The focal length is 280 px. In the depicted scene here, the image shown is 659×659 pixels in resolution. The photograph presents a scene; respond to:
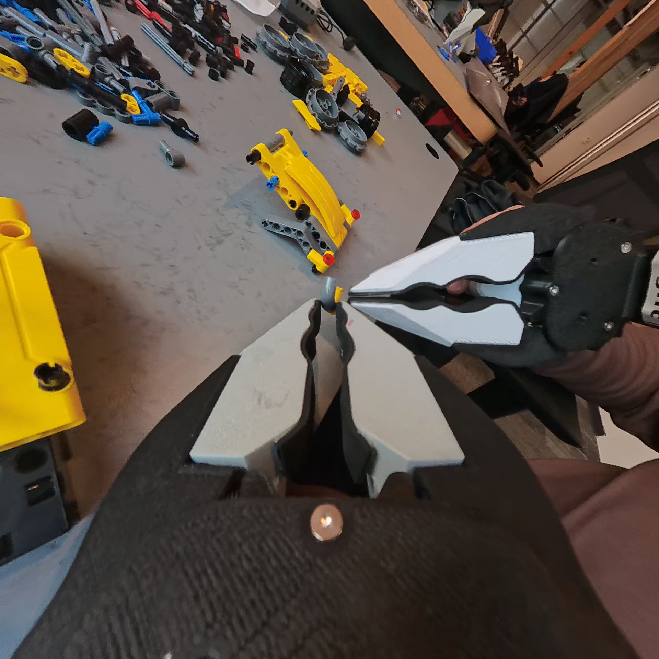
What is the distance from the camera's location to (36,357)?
2.88 inches

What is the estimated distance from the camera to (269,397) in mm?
80

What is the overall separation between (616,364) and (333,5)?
0.739 m

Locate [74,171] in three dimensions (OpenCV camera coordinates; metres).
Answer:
(-0.121, -0.075, 0.132)

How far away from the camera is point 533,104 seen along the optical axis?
7.109ft

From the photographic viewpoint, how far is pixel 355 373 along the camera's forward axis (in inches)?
3.48

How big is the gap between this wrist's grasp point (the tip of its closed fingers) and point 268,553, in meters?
0.119

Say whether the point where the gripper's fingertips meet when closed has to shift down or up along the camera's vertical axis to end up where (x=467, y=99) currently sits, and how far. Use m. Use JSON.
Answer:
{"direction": "up", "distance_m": 0.390}

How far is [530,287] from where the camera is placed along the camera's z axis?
161mm

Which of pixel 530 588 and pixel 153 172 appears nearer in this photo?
pixel 530 588

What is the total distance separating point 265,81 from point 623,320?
1.151 ft

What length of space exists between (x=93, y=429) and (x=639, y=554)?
282 millimetres

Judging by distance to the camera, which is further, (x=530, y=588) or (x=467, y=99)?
(x=467, y=99)

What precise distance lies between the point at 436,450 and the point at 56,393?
9.7 centimetres

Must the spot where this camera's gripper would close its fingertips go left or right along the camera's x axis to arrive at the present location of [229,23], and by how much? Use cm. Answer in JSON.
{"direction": "left", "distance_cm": 9.6}

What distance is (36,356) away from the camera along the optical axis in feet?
0.240

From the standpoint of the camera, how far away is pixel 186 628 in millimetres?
39

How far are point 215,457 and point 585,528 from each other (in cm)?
24.5

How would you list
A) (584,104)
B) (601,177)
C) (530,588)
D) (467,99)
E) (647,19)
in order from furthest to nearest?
(584,104) > (647,19) > (601,177) > (467,99) > (530,588)

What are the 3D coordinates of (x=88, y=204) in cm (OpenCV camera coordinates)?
(-11.2, -5.8, 12.9)

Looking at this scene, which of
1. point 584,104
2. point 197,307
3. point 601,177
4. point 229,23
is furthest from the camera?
point 584,104

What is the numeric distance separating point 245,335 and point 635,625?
9.46 inches

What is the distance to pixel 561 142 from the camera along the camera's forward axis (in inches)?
190.72

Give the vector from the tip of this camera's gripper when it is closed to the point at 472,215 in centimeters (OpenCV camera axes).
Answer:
(46.4, -35.5, 74.2)

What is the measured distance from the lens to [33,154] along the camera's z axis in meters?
0.125

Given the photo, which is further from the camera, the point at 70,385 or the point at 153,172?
the point at 153,172

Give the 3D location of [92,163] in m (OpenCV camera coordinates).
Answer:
(-0.119, -0.083, 0.138)
